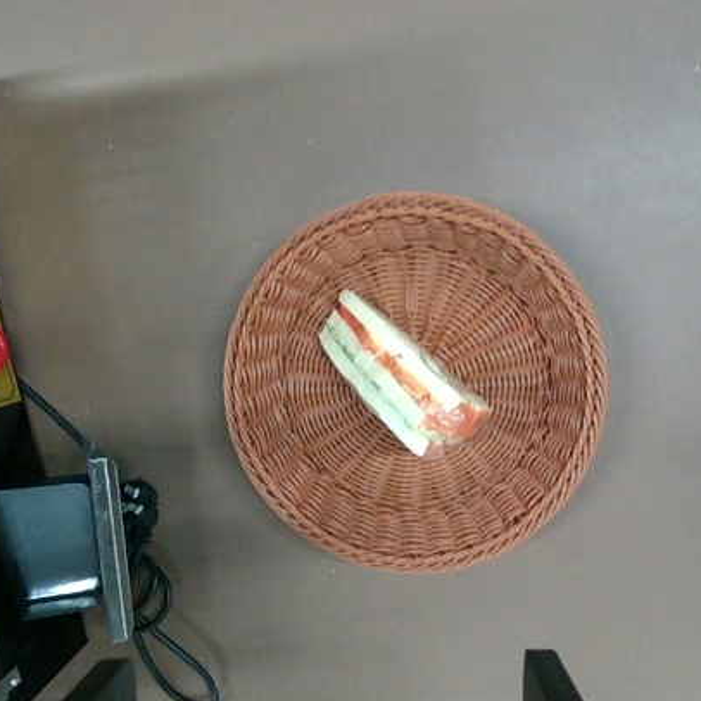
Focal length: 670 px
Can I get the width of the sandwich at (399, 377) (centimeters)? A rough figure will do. 6 centimetres.
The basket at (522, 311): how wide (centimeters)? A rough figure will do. 29 centimetres.
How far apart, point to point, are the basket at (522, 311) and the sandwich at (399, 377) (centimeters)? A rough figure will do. 14 centimetres.
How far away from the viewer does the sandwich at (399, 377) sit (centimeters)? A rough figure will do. 47 centimetres.
